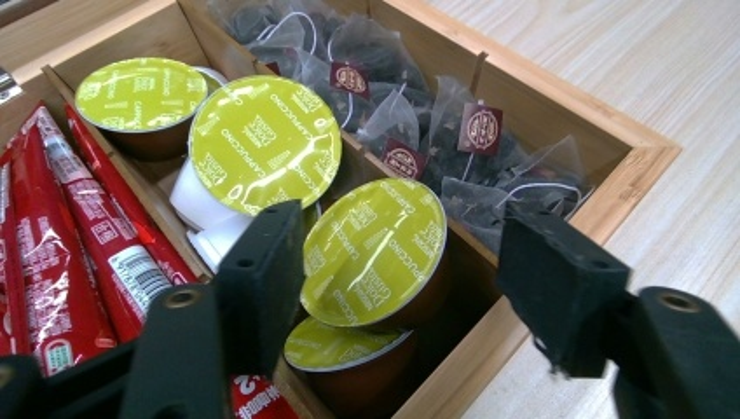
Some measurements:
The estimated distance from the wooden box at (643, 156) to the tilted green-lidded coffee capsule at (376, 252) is 3.9 inches.
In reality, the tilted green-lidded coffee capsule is 2.0 inches wide.
